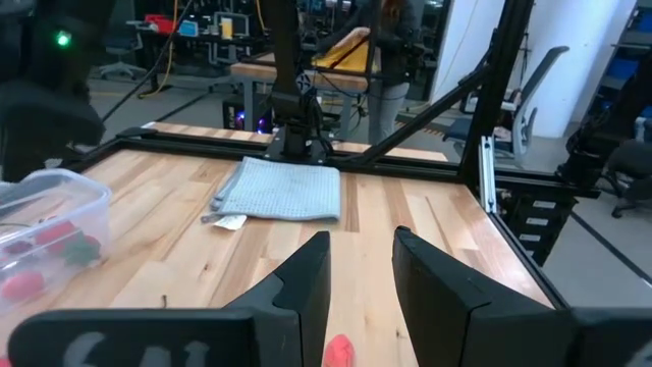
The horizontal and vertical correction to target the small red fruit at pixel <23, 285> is 310 mm left and 144 mm down.
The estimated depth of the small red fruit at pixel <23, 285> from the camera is 320 mm.
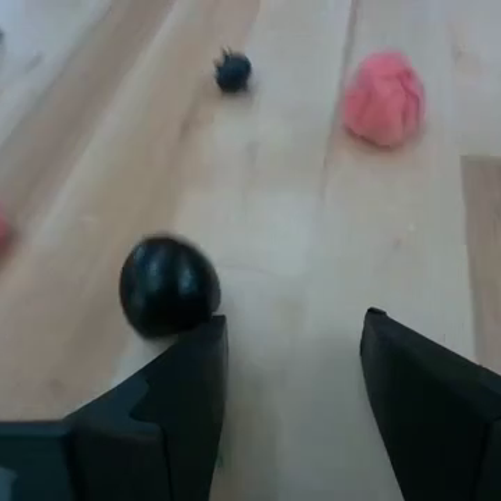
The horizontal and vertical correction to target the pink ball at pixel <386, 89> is 34 mm right and 56 mm up.
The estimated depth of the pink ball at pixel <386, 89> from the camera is 145 mm.
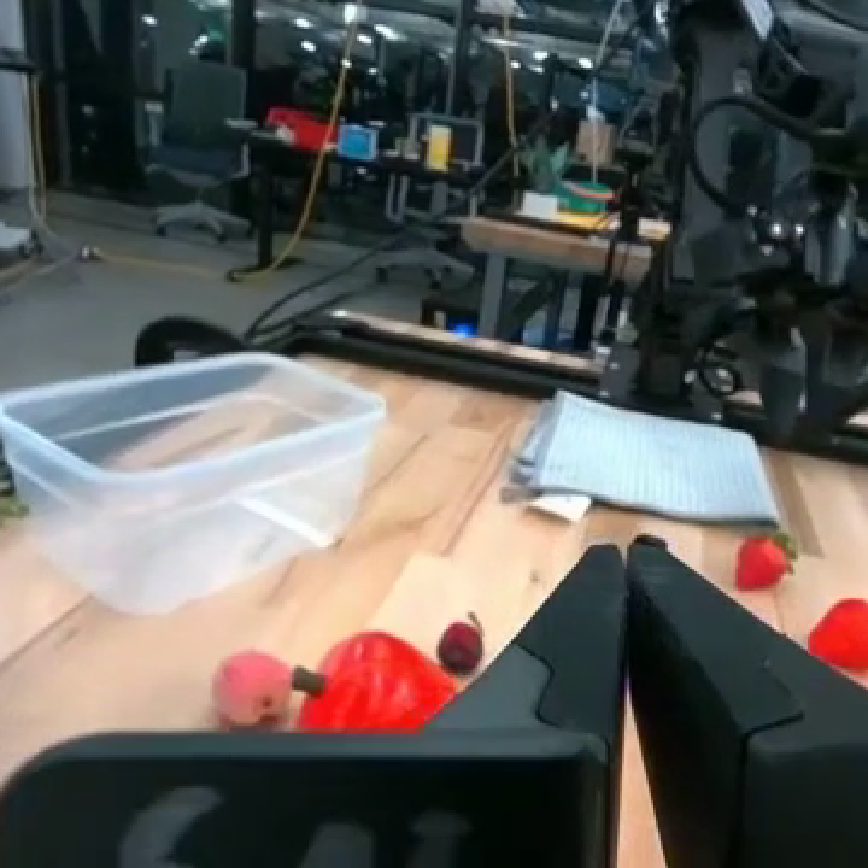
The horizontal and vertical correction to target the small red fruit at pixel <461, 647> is 53 mm left and 167 mm down.
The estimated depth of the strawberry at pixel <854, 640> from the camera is 423 mm.
